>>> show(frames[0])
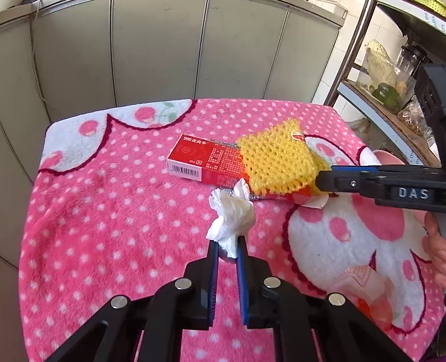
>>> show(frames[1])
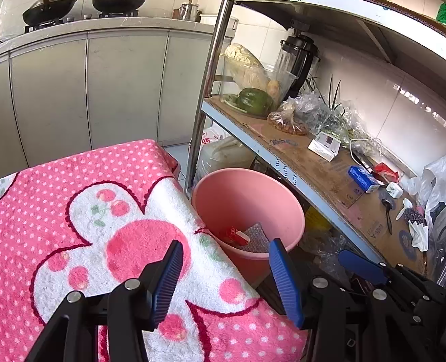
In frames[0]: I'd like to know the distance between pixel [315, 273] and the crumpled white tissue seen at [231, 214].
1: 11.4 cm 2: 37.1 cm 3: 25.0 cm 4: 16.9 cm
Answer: 1: 11.4 cm
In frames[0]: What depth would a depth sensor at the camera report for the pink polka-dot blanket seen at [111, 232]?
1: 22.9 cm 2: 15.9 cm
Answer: 2: 15.9 cm
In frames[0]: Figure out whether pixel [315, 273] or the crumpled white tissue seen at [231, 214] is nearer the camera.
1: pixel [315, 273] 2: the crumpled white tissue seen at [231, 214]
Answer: 2: the crumpled white tissue seen at [231, 214]
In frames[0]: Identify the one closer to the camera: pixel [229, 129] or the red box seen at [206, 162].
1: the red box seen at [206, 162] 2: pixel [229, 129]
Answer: 1: the red box seen at [206, 162]
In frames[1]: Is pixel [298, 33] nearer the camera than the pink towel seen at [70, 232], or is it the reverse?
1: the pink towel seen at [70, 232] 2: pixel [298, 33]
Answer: 1: the pink towel seen at [70, 232]
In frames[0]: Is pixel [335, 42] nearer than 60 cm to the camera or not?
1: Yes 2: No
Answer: 2: No
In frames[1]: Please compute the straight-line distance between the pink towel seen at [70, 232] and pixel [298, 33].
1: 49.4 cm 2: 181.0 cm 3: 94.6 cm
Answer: 3: 94.6 cm
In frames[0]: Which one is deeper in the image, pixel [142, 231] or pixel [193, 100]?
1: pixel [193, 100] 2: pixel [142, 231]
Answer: 1: pixel [193, 100]
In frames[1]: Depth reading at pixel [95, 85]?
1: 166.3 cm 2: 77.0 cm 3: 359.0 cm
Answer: 2: 77.0 cm
